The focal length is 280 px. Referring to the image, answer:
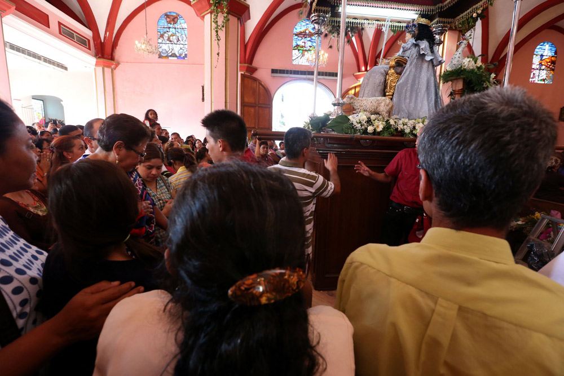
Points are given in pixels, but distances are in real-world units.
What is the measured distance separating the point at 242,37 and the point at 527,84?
1175 centimetres

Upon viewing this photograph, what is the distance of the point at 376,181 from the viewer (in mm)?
2869

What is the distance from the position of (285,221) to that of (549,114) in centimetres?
71

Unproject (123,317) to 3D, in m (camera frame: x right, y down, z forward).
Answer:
(-0.34, 0.28, 0.59)

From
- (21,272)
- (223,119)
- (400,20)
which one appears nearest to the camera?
(21,272)

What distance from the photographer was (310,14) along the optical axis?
4.09 metres

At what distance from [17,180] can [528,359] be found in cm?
162

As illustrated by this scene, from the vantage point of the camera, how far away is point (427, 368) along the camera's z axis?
675 mm

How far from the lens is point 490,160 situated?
25.6 inches

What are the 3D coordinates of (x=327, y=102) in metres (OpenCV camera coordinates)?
(2.14, -4.00, 13.05)

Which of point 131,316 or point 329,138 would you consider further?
point 329,138

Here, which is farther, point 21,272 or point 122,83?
point 122,83

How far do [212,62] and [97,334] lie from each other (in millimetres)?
5243

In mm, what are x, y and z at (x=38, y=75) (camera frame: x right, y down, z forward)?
(-9744, -4506, 11172)

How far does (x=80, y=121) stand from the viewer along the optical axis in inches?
444

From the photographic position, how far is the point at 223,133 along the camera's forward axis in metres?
2.22

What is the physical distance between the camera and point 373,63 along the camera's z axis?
1190 centimetres

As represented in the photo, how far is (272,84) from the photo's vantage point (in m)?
12.2

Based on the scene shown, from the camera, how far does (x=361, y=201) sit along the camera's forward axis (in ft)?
9.41

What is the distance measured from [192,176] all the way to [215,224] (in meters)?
0.18

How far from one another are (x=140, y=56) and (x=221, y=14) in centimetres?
757

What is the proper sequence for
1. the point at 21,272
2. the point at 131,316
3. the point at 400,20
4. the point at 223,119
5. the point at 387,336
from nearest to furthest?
the point at 131,316
the point at 387,336
the point at 21,272
the point at 223,119
the point at 400,20

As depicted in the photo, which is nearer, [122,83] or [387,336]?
[387,336]
